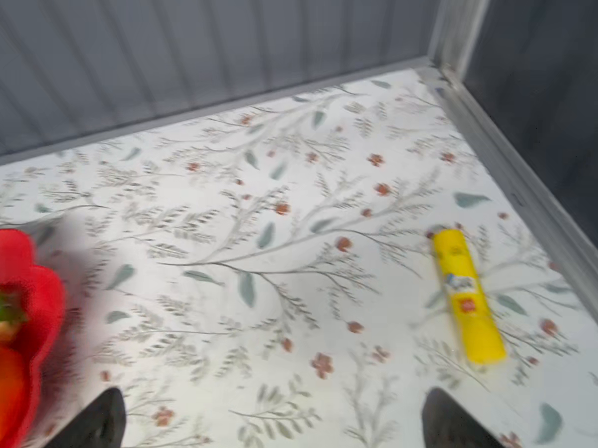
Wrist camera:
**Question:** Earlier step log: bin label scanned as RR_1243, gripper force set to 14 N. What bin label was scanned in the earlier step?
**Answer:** The bin label scanned was RR_1243.

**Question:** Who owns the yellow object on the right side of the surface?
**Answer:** Can't tell from the photo.

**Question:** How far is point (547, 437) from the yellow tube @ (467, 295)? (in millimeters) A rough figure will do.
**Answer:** 93

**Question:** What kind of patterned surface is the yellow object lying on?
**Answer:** The yellow object is lying on a white surface with a floral and leaf pattern.

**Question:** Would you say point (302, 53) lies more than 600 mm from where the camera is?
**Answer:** no

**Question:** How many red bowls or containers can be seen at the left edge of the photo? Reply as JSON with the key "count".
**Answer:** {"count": 1}

